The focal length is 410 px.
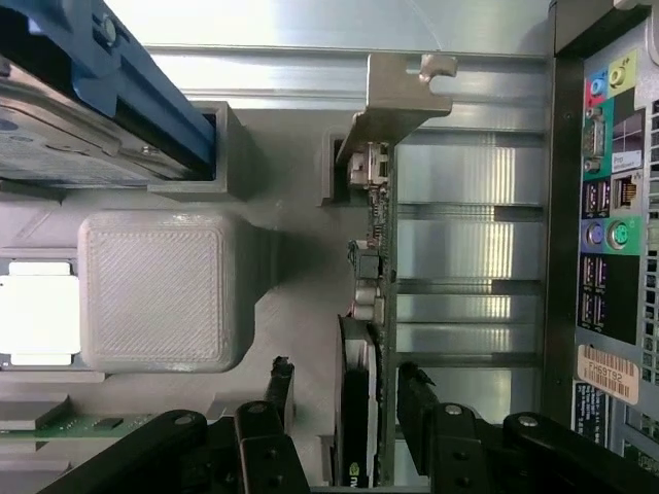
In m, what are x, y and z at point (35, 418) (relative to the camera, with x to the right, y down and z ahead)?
(-0.136, 0.077, 0.186)

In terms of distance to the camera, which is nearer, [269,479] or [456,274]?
[269,479]

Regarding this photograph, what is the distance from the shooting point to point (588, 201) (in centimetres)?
19.3

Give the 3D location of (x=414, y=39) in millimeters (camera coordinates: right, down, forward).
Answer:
(45, -112, 212)

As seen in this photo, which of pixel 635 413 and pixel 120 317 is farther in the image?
pixel 635 413

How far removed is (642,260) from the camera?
0.162m

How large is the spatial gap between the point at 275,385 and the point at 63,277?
5.15 inches

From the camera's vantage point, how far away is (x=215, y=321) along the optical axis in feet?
0.222

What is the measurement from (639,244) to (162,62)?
0.787 feet

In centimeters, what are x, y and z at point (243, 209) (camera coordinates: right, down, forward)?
(-4.4, -2.2, 20.8)

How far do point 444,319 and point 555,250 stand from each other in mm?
65

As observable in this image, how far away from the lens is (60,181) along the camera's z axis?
17.9 cm

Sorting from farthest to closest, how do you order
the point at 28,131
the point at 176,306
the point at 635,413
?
the point at 635,413, the point at 28,131, the point at 176,306

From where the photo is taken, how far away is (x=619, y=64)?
0.175 meters

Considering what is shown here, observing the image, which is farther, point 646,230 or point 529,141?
point 529,141

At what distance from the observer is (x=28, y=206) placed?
0.666 feet

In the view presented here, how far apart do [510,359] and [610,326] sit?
5.5cm

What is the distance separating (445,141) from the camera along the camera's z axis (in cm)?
21.6

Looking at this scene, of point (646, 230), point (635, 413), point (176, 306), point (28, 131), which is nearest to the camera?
point (176, 306)

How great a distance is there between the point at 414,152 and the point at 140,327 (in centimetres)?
17.9

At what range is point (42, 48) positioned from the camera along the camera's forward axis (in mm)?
68

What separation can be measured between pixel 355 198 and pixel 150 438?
5.51 inches

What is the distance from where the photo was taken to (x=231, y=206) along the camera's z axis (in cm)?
20.7
